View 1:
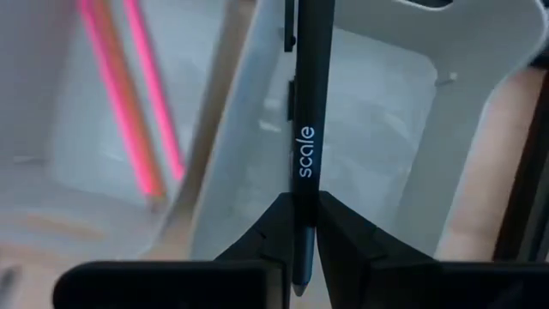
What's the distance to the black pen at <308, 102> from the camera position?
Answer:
3.3 in
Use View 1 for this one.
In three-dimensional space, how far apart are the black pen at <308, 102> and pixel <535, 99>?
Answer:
8.7 in
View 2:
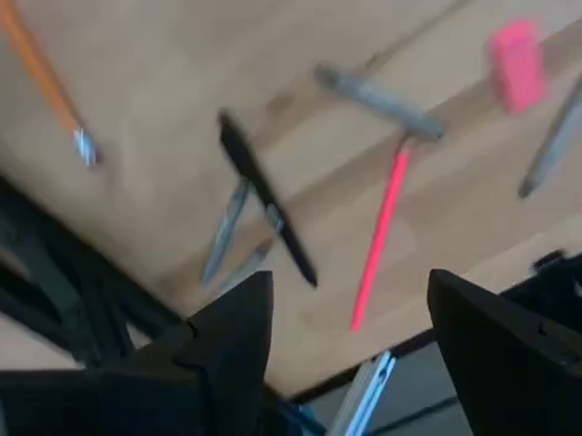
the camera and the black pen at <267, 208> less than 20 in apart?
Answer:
Yes
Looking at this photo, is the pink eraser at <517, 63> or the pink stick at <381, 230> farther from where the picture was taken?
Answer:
The pink stick
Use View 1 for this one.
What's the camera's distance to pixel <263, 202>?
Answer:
8.4 in
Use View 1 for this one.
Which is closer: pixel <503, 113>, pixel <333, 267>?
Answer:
Pixel <333, 267>
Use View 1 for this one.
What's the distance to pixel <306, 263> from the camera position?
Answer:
3.9 in
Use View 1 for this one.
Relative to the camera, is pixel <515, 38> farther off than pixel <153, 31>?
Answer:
No
